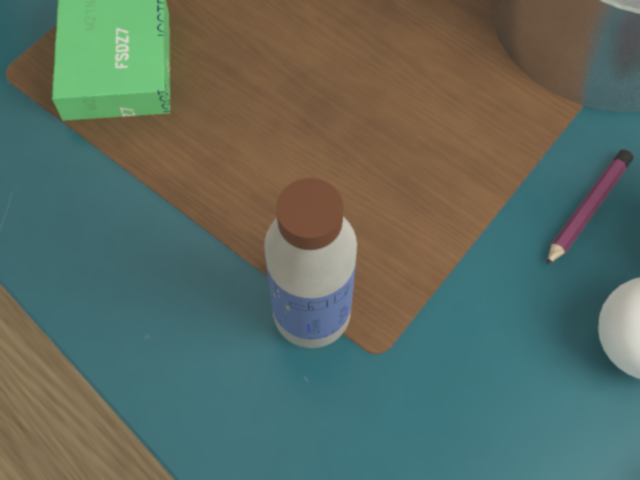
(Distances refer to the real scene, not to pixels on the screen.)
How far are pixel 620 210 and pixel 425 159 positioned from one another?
4.88 inches

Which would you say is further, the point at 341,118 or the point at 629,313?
the point at 341,118

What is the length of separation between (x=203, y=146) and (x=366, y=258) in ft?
0.421

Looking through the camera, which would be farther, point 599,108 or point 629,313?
point 599,108

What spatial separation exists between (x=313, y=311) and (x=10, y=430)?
3.619 feet

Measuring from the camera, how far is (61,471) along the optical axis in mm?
1358

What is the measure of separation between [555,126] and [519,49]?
0.056 metres

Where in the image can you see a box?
(111, 58)

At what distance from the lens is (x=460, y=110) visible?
56.0 cm

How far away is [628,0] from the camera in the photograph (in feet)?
1.949

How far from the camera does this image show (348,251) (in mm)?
408

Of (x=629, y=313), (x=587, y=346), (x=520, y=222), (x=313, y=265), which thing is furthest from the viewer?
(x=520, y=222)

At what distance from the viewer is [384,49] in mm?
581

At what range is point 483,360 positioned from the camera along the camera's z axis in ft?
1.609

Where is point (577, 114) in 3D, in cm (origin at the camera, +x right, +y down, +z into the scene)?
(16.8, -8.2, 56.1)

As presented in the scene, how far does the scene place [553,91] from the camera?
564mm

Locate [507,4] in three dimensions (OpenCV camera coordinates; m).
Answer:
(0.120, -0.151, 0.553)

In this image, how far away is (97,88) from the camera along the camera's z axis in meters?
0.536
